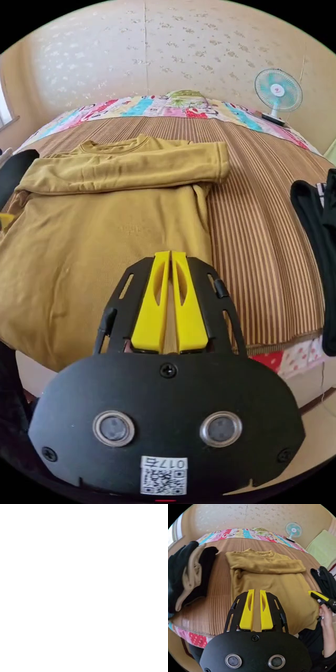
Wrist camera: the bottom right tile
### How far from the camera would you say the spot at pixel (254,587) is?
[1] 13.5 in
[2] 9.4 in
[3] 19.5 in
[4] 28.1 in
2

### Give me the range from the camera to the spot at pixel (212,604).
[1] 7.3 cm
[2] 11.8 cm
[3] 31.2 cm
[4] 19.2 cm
4

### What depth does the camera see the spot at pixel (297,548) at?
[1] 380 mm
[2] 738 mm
2

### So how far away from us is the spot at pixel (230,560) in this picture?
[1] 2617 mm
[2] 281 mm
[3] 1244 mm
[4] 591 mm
2

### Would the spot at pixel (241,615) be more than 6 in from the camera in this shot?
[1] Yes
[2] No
2

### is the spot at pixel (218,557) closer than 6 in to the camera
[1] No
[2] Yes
1

